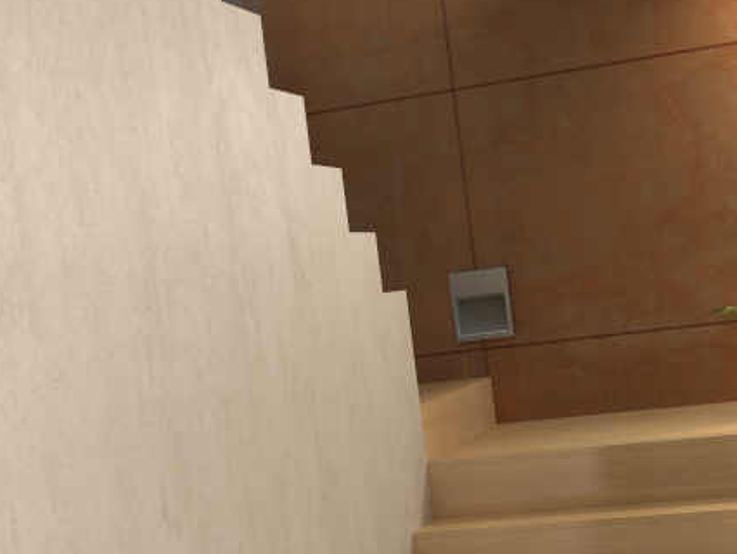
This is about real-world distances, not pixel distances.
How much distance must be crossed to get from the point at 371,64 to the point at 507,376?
1.28m

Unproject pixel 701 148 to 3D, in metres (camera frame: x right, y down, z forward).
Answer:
(1.18, -0.46, 5.50)

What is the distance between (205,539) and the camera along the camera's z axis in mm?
3143

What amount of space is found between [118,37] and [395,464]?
1.83 meters

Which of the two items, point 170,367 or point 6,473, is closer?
point 6,473

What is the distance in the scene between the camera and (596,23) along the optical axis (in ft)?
18.4

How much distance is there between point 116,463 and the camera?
2.82 meters

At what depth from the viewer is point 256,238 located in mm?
3637

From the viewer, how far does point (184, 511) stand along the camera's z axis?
3.06 m

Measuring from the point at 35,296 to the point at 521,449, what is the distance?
248cm

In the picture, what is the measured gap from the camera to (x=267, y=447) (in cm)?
353

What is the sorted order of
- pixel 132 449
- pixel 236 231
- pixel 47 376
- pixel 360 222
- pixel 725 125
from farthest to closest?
1. pixel 360 222
2. pixel 725 125
3. pixel 236 231
4. pixel 132 449
5. pixel 47 376

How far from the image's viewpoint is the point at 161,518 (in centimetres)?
296

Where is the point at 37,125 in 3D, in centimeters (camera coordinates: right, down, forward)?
(-58, -26, 270)

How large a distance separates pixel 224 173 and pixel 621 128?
2.45m

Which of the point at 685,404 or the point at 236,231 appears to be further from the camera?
the point at 685,404

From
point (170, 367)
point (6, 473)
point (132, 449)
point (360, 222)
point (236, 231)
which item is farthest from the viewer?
point (360, 222)

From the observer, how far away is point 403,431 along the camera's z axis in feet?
15.1

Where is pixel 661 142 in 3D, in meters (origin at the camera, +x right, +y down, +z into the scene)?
(1.05, -0.48, 5.54)

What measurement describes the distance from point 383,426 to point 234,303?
3.52 feet

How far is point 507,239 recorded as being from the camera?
571 centimetres

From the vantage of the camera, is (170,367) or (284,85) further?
(284,85)

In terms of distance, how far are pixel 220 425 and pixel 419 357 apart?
2.58 meters
